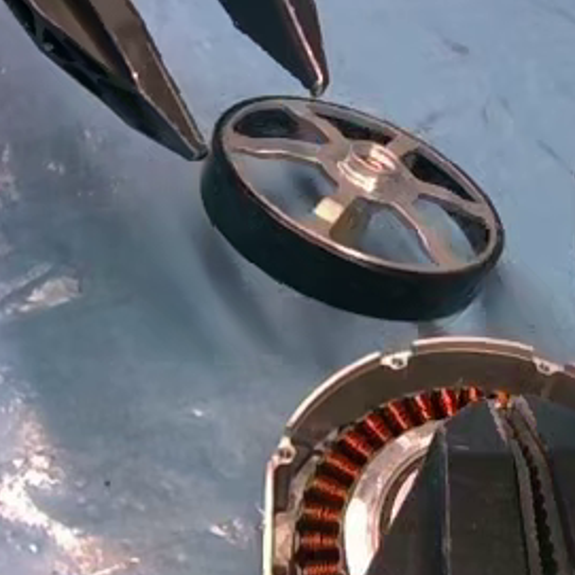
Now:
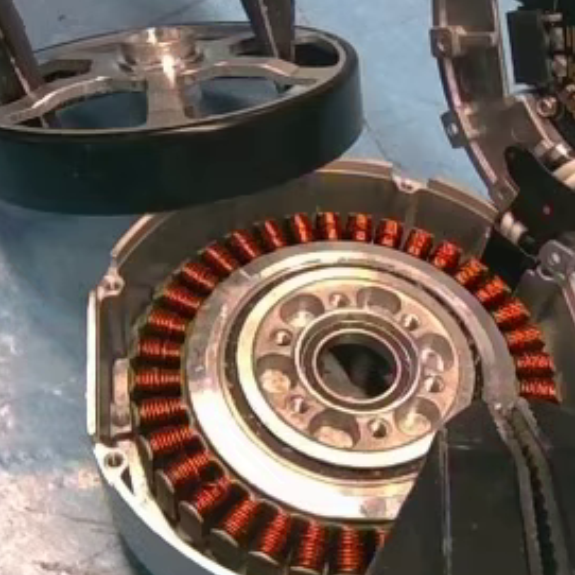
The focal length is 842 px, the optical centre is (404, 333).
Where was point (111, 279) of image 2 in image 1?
[284, 447]
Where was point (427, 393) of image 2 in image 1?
hidden
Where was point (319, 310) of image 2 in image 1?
hidden
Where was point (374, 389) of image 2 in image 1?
hidden
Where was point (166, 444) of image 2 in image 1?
out of view
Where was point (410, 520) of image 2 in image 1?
on the gripper
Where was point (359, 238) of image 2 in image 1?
hidden
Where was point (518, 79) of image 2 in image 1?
out of view
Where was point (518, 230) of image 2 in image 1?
out of view
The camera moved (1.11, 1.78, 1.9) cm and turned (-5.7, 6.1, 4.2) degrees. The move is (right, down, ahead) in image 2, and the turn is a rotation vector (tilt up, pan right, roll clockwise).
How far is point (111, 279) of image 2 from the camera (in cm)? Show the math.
In image 1: (284, 447)
Lens distortion: small
Corrected for the turn = (284, 447) rotated by (5.7, -6.1, -4.2) degrees = (198, 376)
Parallax in y = 376 - 279 = 97 px
Pixels from centre = 376 - 333 = 43 px
Depth = (focal length * move down - pixels from centre * move ahead) / parallax = (842 * 1.78 - 43 * 1.9) / 97 = (1498.76 - 81.7) / 97 = 1417.06 / 97 = 14.6 cm
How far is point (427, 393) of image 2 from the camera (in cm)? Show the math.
In image 1: hidden, so can't triangulate
Depth ≈ 15.2 cm
